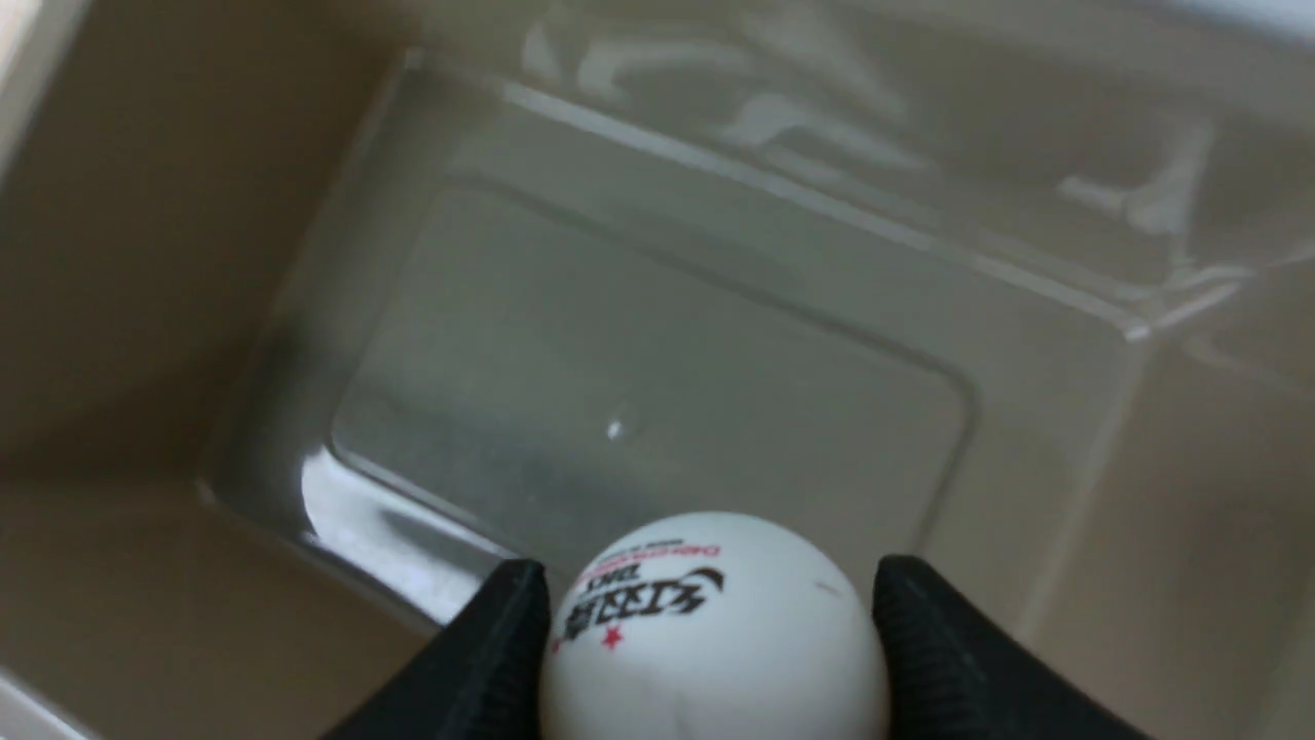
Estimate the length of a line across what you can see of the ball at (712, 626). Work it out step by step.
True size ≈ 3.4 cm
Edges: (552, 626), (872, 626)
Size in pixels = 872 - 552 = 320 px
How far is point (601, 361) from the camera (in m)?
0.265
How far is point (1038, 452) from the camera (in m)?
0.236
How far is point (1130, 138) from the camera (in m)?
0.186
